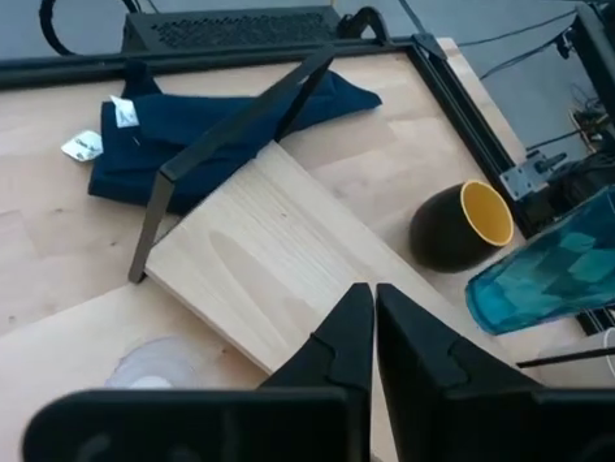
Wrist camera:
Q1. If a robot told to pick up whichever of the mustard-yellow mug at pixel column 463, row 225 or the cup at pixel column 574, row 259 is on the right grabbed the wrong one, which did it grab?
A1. the mustard-yellow mug

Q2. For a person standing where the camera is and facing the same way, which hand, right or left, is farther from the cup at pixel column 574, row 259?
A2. left

